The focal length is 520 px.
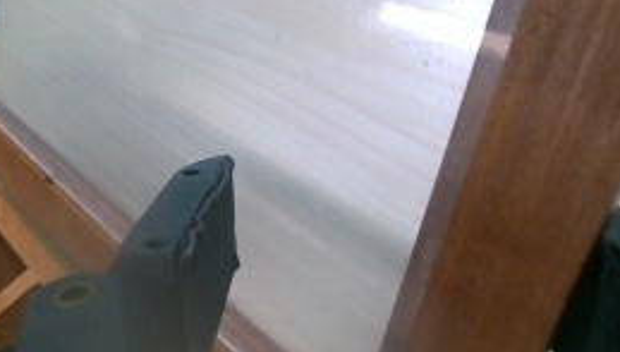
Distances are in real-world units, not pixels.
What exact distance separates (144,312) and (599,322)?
63 millimetres

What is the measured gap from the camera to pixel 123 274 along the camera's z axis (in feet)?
0.236

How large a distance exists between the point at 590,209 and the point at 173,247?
0.056 metres

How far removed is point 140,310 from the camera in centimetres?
7.3

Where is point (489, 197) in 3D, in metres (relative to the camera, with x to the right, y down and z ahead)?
(0.025, 0.003, 0.071)

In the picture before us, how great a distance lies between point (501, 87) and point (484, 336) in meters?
0.036

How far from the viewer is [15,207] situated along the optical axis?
0.587 ft

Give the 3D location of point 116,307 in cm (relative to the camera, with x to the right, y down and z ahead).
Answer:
(-2.3, 1.6, 6.3)

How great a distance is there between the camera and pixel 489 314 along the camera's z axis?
0.244ft

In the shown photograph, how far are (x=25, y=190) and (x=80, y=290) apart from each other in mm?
137

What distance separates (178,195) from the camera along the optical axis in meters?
0.088

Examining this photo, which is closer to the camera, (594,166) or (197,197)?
(594,166)

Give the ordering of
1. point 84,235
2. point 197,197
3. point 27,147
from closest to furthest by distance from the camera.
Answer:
1. point 197,197
2. point 84,235
3. point 27,147

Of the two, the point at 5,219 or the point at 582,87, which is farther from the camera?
the point at 5,219

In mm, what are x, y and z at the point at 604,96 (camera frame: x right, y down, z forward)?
(36, -10, 62)

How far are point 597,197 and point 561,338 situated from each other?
2.5 centimetres

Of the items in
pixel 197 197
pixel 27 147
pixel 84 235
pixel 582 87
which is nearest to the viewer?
pixel 582 87

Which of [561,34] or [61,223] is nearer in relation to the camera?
[561,34]

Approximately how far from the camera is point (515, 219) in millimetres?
70

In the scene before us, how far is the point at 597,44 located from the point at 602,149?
0.013 meters

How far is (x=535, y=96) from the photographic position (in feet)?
0.215

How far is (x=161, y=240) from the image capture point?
0.075 metres

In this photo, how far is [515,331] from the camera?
73 millimetres
